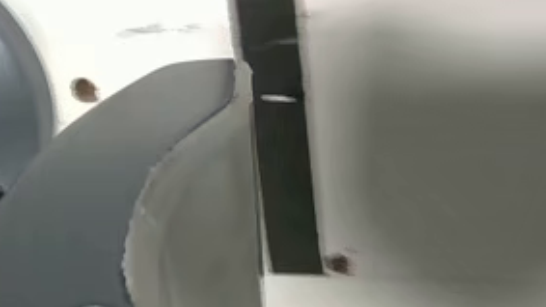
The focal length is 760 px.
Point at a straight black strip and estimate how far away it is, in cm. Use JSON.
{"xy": [267, 41], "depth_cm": 22.5}
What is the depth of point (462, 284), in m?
0.255
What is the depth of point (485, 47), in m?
0.214
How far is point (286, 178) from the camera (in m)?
0.247
